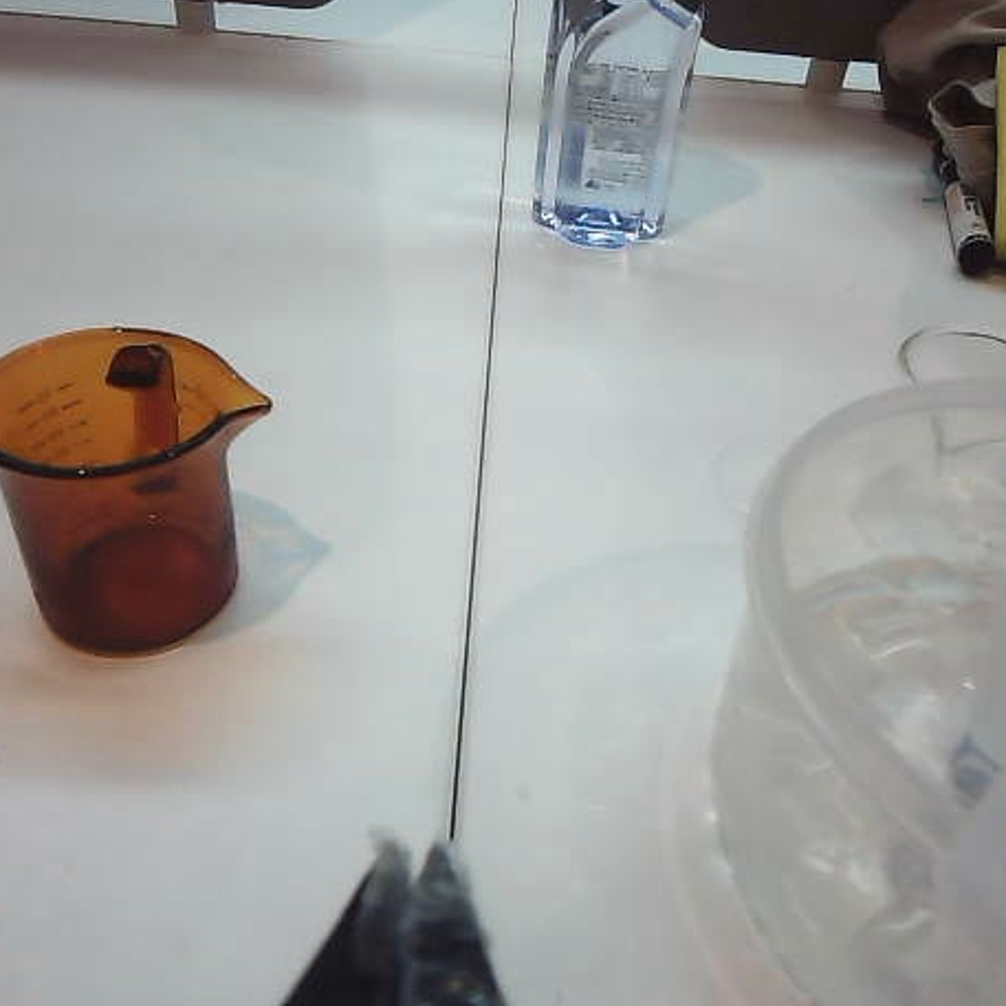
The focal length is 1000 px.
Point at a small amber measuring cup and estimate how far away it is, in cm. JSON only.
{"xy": [106, 428], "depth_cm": 26.0}
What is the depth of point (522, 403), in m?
0.349
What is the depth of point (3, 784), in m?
0.219
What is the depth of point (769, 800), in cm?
22.2
